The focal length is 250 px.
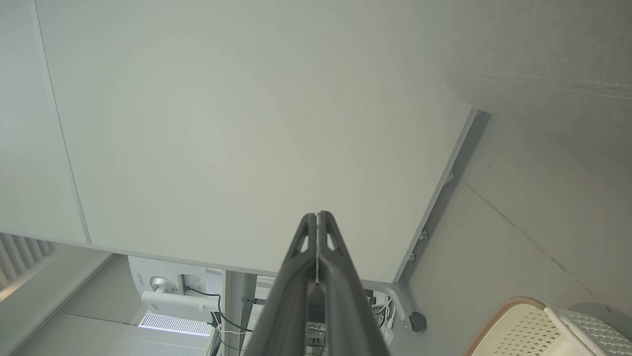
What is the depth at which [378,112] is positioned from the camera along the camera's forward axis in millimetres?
682

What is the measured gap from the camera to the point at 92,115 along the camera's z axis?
652mm

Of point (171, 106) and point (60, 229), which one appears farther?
point (60, 229)

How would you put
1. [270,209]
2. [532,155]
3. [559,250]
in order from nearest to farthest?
[559,250]
[532,155]
[270,209]

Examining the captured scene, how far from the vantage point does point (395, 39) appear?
60.9 centimetres

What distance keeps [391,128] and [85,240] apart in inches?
42.73

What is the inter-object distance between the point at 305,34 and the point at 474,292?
0.78 meters

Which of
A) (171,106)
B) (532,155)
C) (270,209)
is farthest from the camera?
(270,209)

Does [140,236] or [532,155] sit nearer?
[532,155]

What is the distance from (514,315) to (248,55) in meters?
0.74

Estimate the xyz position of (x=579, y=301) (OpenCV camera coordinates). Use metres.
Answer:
(0.440, 0.207, 0.388)

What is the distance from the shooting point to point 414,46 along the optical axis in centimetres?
61.6

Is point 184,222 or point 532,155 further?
point 184,222

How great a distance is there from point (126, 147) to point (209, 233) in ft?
1.17

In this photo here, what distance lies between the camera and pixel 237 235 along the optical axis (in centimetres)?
82.4

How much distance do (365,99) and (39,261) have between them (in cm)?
298.2

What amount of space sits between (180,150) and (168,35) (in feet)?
0.97

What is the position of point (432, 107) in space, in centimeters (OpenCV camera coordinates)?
(32.5, -19.7, 68.3)

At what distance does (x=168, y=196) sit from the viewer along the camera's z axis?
0.76 m

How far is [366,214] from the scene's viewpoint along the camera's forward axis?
0.81 metres

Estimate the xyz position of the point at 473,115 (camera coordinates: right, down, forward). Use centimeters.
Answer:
(44.7, -17.9, 69.1)

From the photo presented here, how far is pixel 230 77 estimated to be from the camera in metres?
0.63

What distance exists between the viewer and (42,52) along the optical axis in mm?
582
